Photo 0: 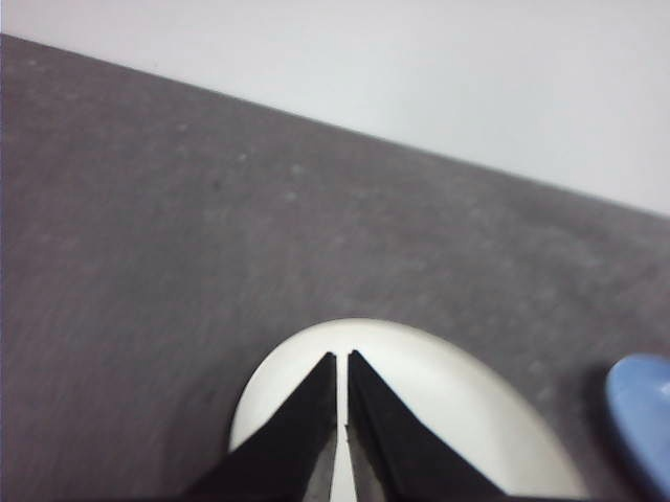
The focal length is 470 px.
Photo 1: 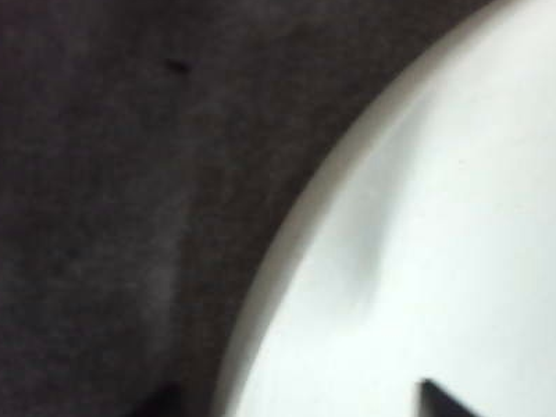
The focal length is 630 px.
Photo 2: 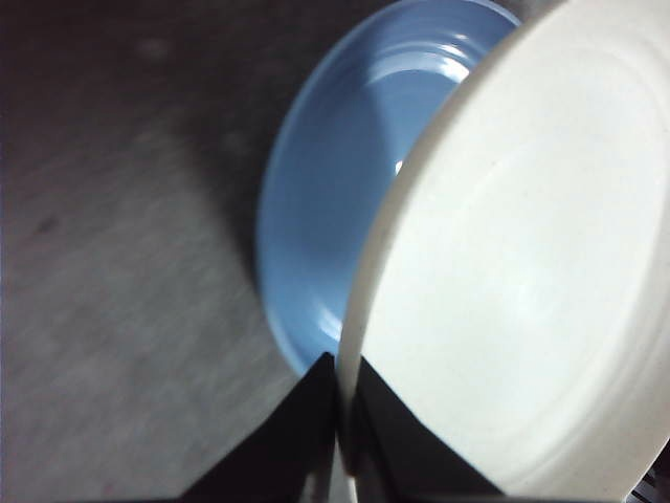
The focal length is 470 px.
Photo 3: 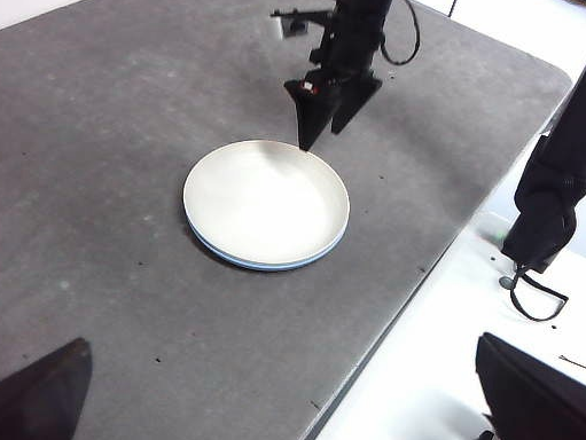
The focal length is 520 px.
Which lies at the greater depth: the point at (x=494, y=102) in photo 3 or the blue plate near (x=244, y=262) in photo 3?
Probably the point at (x=494, y=102) in photo 3.
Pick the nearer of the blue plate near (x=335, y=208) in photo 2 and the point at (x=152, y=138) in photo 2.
The point at (x=152, y=138) in photo 2, it seems.
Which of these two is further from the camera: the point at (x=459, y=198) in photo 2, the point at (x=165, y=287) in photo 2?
It would be the point at (x=165, y=287) in photo 2.
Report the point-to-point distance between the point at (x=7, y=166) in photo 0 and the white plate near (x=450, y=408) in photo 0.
That's roughly 375 mm.
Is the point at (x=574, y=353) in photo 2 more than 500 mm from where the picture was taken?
No.
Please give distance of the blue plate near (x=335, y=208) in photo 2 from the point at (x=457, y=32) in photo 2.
~98 mm
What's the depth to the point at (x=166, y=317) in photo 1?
Depth: 121 mm.
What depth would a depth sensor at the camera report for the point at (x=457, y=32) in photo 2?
That's 219 mm.
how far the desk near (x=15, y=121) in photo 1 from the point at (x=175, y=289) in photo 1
They're about 41 mm apart.
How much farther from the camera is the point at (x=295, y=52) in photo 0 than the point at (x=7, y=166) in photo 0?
Roughly 303 mm farther from the camera.
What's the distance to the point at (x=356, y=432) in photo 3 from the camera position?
Roughly 483 mm.
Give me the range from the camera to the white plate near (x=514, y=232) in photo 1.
Close to 156 mm.
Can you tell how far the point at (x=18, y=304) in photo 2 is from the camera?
Close to 163 mm.
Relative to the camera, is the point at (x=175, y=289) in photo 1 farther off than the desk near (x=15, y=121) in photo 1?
Yes.
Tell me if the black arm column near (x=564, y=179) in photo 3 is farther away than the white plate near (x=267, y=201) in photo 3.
No.
